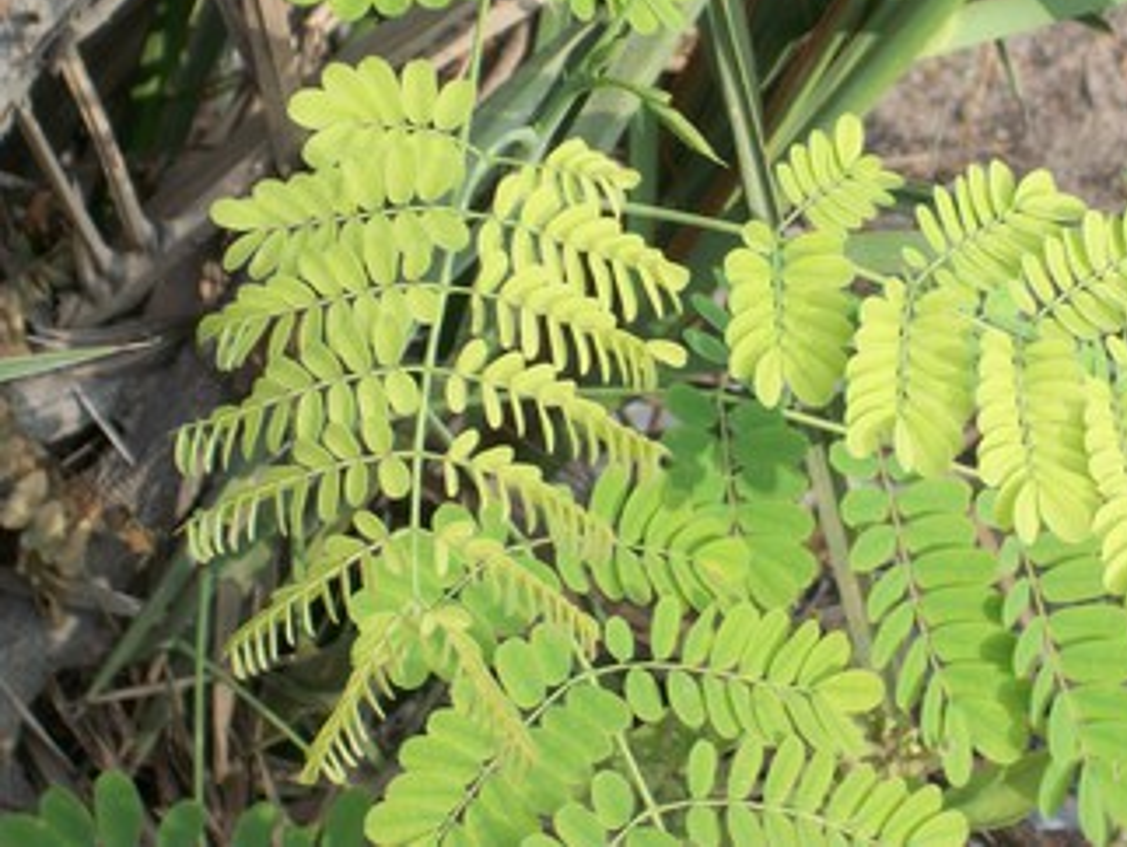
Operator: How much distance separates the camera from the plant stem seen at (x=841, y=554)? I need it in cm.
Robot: I'd estimate 102.2 centimetres.
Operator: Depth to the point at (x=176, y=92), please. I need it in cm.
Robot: 111.0 centimetres.
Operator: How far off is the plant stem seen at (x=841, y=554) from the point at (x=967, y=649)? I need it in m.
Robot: About 0.140 metres, straight-line.
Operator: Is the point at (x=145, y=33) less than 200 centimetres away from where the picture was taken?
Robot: yep
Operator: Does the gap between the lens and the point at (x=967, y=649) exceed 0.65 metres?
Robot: yep
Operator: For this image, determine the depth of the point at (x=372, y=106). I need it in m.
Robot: I'd estimate 0.818 metres.
